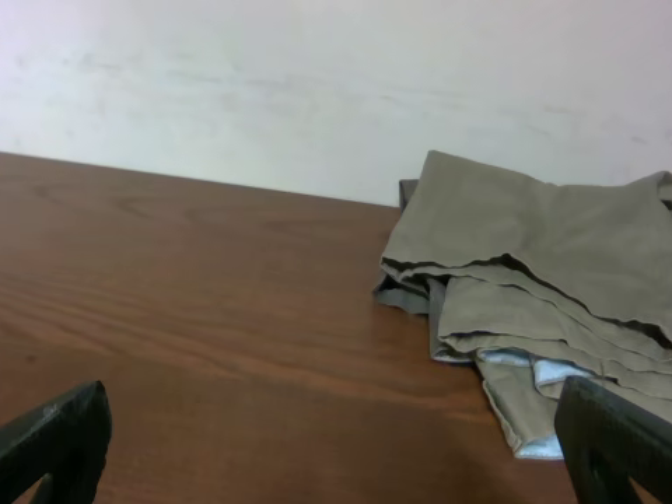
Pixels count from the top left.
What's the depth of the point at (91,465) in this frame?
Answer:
88 mm
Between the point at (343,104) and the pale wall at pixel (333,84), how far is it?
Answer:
26 mm
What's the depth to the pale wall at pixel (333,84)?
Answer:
560 mm
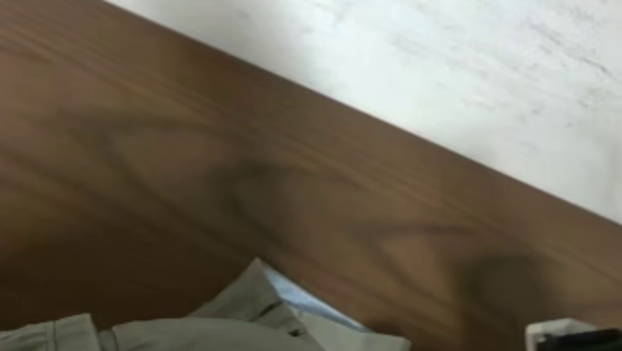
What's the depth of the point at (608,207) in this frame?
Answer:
505 mm
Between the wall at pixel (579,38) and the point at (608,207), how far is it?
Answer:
209 mm
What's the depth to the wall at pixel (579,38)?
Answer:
362 mm
